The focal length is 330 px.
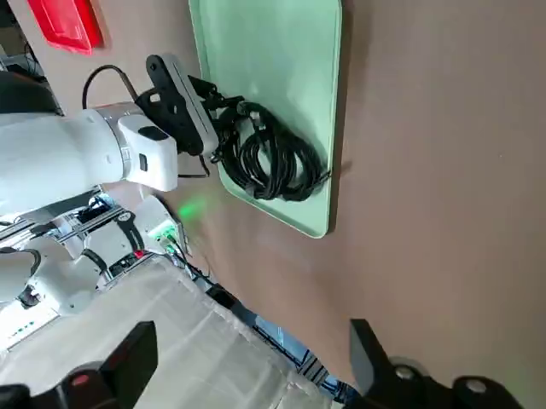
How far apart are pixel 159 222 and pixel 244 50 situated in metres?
0.68

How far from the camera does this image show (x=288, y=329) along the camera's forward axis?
2.906ft

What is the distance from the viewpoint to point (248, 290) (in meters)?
0.94

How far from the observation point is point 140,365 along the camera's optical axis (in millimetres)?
122

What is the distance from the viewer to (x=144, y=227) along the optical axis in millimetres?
996

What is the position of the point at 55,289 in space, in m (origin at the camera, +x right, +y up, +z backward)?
(-0.537, -0.205, -0.806)

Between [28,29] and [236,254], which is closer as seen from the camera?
[236,254]

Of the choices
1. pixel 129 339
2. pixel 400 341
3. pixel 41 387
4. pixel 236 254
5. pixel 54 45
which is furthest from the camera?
pixel 41 387

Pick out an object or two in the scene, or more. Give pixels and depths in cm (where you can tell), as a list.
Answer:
- coiled black cables [272,158]
- pale green tray [273,60]: 45.1 cm

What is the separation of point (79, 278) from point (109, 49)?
0.58m

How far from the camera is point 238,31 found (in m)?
0.47

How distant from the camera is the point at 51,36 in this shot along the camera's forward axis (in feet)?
3.07

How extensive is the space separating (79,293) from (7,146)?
0.68m

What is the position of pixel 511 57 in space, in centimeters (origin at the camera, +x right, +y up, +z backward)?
(20.1, 12.6, -27.8)

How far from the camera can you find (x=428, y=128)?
356mm

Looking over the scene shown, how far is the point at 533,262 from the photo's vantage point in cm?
35.1

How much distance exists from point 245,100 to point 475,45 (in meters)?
0.33

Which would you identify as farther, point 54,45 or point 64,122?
point 54,45
